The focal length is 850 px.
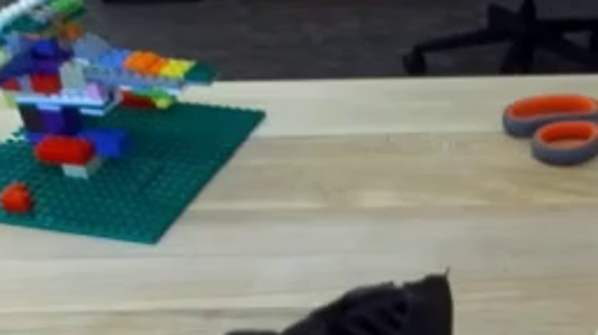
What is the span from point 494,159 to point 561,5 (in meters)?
2.632

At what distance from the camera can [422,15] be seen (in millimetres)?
3033

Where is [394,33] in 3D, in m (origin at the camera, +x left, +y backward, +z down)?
(-0.329, -2.922, -0.456)

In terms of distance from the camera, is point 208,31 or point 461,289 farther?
point 208,31

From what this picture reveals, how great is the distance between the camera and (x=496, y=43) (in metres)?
2.557

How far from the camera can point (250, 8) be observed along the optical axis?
10.642 ft

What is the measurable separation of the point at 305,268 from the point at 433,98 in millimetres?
212

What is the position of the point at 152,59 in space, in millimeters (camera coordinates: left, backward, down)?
(89, -562, -67)

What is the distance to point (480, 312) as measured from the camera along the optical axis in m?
0.425

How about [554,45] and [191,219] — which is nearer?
[191,219]

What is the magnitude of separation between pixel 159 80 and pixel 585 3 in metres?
2.745

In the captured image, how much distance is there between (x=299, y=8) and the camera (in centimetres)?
319.9

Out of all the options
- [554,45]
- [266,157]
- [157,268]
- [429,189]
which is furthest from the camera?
[554,45]

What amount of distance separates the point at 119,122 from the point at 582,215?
13.20 inches

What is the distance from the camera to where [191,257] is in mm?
499

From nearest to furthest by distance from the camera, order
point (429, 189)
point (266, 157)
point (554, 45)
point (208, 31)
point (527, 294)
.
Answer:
point (527, 294) < point (429, 189) < point (266, 157) < point (554, 45) < point (208, 31)

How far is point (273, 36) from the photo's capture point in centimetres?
302.0

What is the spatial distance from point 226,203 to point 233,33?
2.562 m

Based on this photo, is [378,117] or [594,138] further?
[378,117]

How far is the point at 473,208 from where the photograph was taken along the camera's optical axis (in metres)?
0.505

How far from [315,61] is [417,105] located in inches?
86.67

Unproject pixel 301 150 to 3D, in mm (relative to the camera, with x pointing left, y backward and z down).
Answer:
(-3, -588, -12)

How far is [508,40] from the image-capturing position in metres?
2.492
